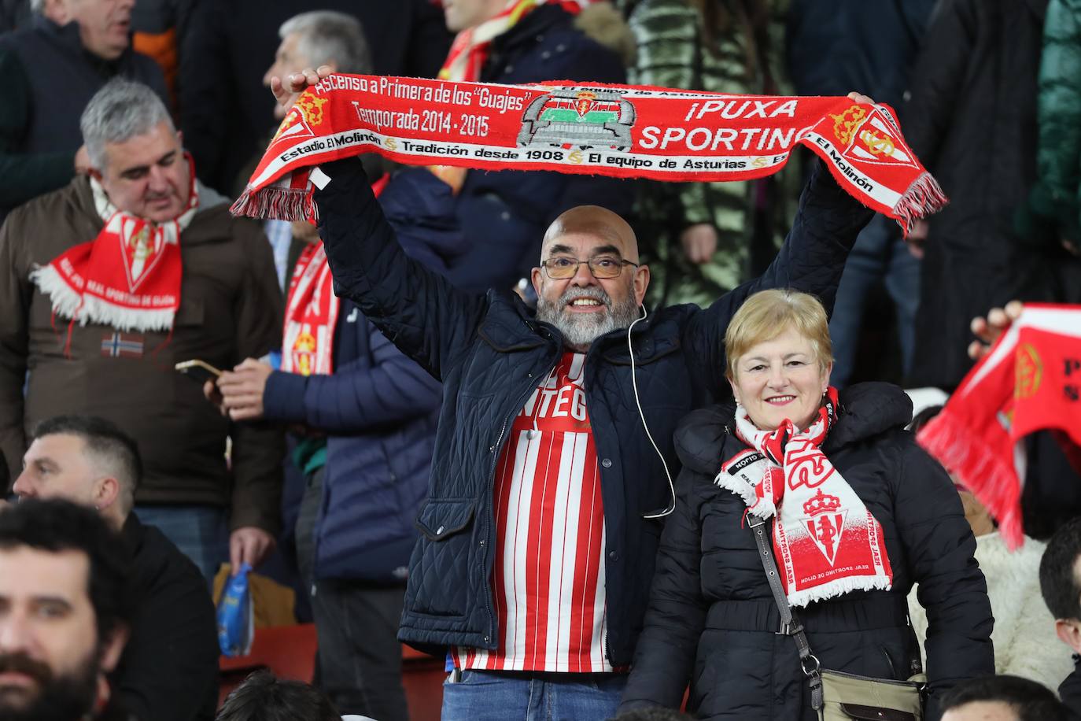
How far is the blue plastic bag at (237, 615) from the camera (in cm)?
1196.9
